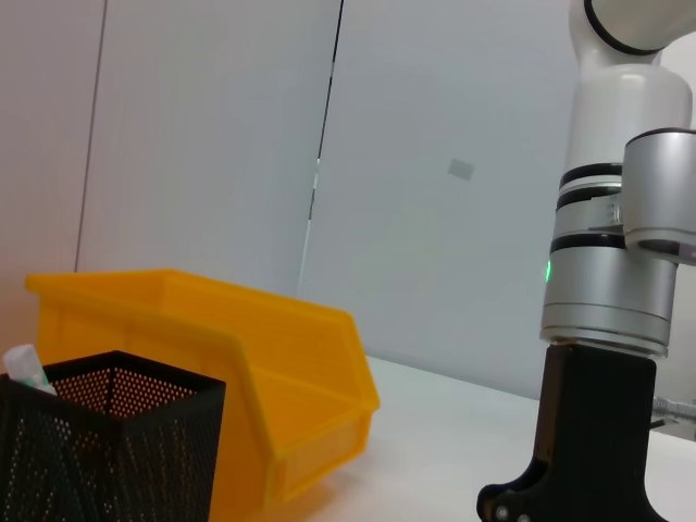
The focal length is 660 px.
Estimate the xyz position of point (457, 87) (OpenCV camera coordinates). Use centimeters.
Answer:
(14.7, -22.3, 84.1)

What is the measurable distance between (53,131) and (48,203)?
5.6 cm

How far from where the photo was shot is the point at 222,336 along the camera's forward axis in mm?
374

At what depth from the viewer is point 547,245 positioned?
0.808 meters

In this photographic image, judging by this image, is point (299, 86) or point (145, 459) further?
point (299, 86)

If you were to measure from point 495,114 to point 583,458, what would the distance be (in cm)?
60.1

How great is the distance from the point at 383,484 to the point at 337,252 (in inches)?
17.60

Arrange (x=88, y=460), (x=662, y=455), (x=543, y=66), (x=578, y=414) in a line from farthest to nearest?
1. (x=543, y=66)
2. (x=662, y=455)
3. (x=578, y=414)
4. (x=88, y=460)

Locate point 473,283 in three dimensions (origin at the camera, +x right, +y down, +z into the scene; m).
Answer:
(0.168, 0.025, 0.839)

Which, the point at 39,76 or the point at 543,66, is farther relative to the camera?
the point at 543,66

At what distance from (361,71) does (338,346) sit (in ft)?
1.661

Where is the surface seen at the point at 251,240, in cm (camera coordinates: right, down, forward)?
(-10.6, -2.7, 79.2)

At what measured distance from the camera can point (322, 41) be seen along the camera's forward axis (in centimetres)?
85.9

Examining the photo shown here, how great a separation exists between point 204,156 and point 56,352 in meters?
0.295

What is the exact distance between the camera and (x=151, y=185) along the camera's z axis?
617 mm

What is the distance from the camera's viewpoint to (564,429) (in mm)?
301

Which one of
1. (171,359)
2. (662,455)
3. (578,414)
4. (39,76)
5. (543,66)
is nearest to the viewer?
(578,414)

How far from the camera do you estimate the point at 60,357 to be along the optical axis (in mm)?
445

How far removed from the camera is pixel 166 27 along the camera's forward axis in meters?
0.598

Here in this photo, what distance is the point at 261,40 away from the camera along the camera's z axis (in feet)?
2.413

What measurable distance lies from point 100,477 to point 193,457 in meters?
0.050

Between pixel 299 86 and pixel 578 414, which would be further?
pixel 299 86

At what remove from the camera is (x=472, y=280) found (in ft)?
2.754
